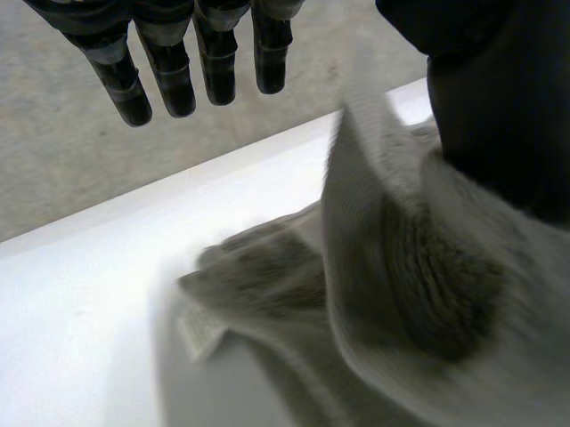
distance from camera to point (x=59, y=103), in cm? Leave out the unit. 51.4
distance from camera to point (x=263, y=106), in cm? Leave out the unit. 63.3
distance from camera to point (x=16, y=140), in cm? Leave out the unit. 50.6
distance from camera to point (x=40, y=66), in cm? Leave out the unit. 49.4
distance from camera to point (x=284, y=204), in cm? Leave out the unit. 32.2
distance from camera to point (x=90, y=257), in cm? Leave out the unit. 33.9
